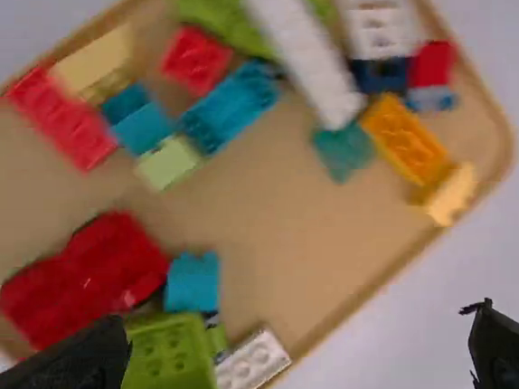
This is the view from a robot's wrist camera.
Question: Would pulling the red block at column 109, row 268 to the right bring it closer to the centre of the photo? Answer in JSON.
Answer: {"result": "yes"}

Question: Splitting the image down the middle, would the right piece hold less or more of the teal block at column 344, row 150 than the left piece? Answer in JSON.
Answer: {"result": "more"}

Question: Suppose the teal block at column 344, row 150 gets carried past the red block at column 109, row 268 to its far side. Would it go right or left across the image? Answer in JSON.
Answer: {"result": "left"}

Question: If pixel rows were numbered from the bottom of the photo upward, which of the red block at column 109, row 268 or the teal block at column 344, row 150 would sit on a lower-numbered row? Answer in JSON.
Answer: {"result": "the red block"}

